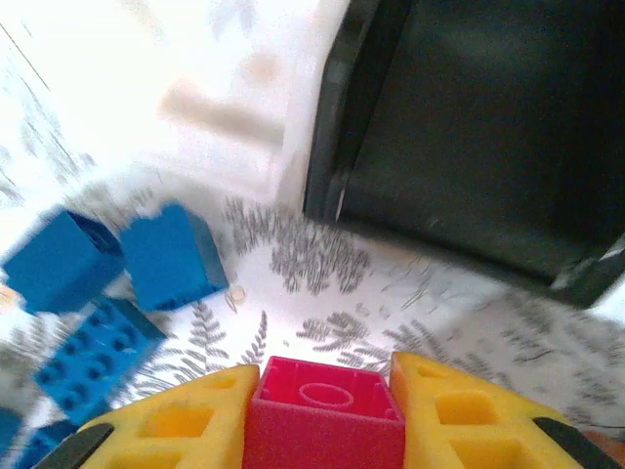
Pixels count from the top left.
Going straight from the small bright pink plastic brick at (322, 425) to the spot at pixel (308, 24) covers 21.6 cm.
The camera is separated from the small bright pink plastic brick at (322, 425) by 6.8 cm.
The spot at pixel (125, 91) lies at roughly 22.2 cm from the camera.
